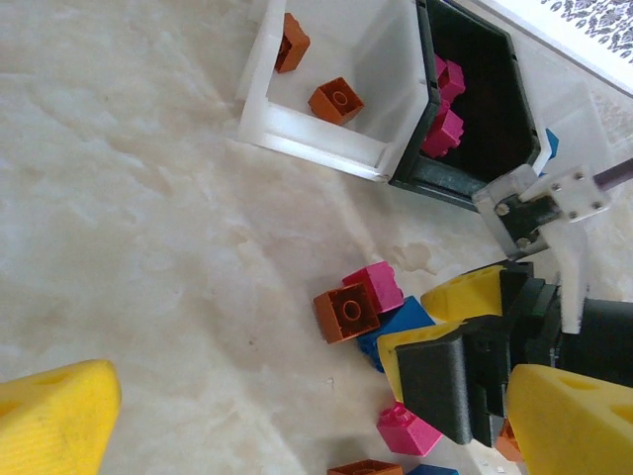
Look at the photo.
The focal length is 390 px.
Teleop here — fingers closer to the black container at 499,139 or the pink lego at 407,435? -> pink lego
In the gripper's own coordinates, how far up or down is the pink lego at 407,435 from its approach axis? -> down 13.3 cm
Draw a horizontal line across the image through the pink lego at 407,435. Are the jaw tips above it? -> yes
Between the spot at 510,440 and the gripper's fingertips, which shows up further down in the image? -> the spot at 510,440
